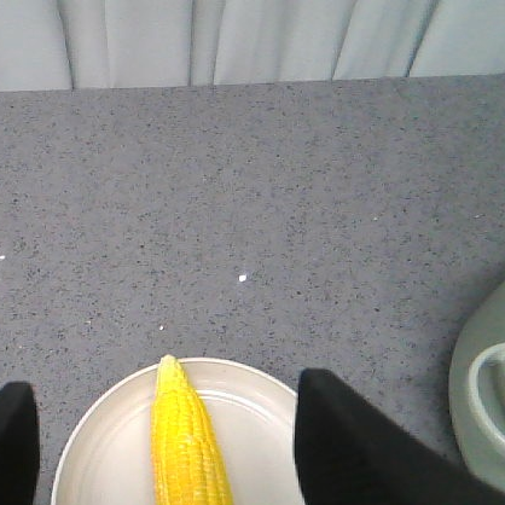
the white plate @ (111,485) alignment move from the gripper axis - 3.3 centimeters to the left, then 21.8 centimeters down
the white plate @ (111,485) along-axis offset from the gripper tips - 22.7 centimeters
